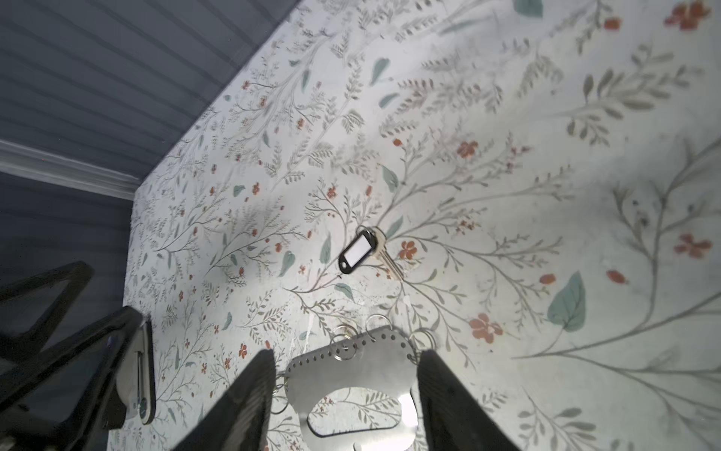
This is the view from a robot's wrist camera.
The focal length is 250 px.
<question>Lateral offset direction of the black-framed key tag at x=366, y=246 relative to the TCP: left or right?
(a) left (b) right</question>
<answer>(b)</answer>
<question>How far forward, along the gripper's axis, is the black-framed key tag at x=366, y=246 from the tips of the jaws?
(a) 0.834 m (b) 0.458 m (c) 0.252 m (d) 0.138 m</question>
<answer>(d)</answer>
